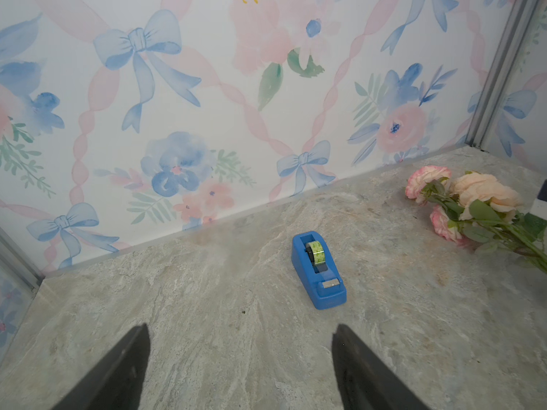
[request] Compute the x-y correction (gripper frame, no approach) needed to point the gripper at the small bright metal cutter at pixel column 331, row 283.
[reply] The gripper should go 13.6 centimeters right and 18.8 centimeters down.
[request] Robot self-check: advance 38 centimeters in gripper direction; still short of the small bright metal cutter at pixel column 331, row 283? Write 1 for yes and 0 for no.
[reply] 0
